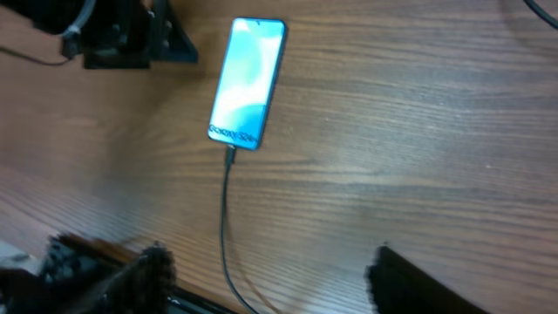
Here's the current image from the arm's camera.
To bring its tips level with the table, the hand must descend 225 mm.
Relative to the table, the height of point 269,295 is 0 mm.
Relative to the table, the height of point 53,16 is 171 mm.
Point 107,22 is 132 mm above the table.
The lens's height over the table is 313 mm.
